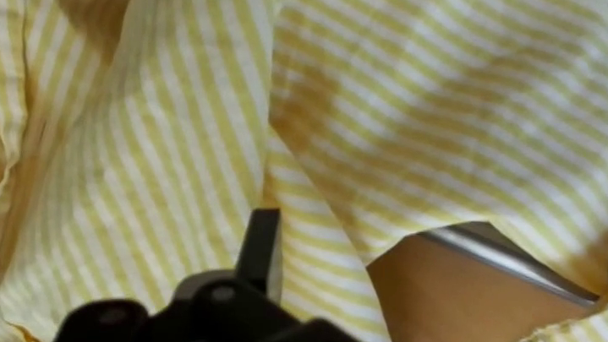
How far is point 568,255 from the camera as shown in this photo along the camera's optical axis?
0.745ft

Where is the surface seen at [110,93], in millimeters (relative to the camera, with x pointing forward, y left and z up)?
(197, 60, 24)

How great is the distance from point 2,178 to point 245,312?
0.207 meters

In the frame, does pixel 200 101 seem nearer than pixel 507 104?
Yes

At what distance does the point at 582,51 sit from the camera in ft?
0.734

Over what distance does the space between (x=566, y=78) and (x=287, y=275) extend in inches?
4.84

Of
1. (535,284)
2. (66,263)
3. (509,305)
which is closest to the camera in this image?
(66,263)

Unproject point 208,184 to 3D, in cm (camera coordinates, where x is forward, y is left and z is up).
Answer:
(18.3, 2.8, -0.4)

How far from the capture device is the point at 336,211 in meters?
0.222

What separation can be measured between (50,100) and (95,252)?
0.316 feet

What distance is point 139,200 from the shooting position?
7.59 inches

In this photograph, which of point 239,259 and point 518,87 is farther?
point 518,87

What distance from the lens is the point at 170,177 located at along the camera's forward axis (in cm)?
18.8

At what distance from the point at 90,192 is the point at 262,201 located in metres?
0.054

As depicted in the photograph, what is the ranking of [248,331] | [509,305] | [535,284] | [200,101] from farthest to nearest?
[509,305] → [535,284] → [200,101] → [248,331]

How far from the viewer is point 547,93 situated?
0.723ft

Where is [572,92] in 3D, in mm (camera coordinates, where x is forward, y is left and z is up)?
(221, -98, 29)

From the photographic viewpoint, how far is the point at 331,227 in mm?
210

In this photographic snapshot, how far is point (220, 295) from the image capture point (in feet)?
0.376

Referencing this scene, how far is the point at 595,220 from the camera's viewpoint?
0.224 meters

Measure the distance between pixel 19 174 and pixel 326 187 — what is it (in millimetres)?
144

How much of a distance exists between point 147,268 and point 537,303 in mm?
181

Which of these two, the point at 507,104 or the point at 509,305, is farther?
the point at 509,305
